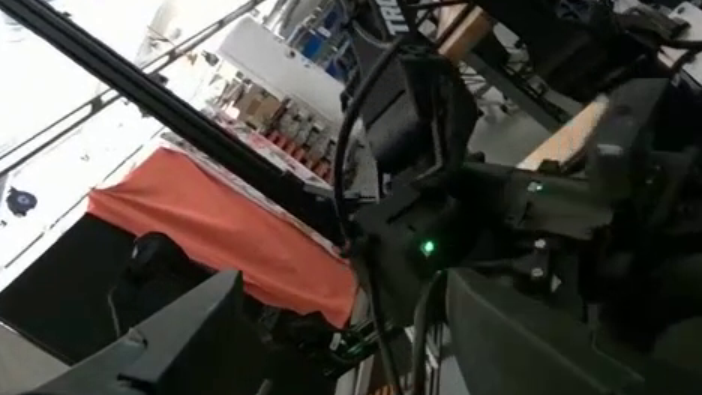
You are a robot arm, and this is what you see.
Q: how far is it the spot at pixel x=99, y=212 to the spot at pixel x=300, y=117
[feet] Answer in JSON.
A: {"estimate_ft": 7.2}
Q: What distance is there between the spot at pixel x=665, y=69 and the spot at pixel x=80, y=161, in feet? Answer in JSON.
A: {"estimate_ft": 10.9}
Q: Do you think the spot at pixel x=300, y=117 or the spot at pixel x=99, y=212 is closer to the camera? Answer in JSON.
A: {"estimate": "spot at pixel x=99, y=212"}
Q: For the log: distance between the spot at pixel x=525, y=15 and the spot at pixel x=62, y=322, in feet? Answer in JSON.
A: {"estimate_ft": 6.0}
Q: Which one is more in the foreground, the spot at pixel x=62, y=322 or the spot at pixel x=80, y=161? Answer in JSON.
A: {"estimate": "spot at pixel x=62, y=322"}
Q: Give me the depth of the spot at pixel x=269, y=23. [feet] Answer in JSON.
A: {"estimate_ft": 14.1}
